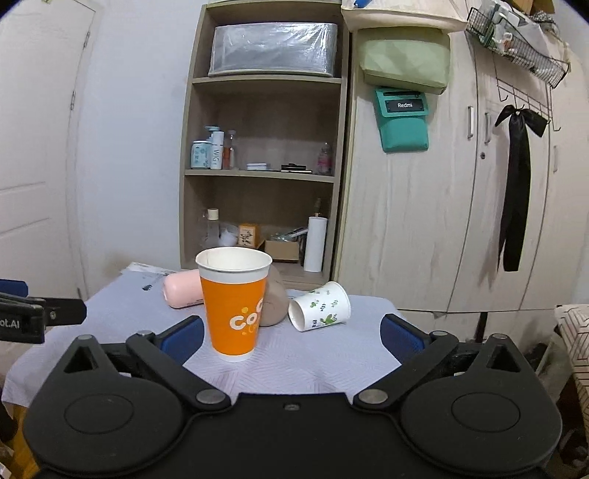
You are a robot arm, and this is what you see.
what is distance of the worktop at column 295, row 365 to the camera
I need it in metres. ~0.340 metres
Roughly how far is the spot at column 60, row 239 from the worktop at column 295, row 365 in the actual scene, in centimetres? ~144.5 centimetres
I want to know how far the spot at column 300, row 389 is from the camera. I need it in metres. ~0.297 metres
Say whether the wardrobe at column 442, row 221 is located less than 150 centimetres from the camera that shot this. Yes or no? yes
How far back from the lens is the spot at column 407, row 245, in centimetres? ~73.1 centimetres
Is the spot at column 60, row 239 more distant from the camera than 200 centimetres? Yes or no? no
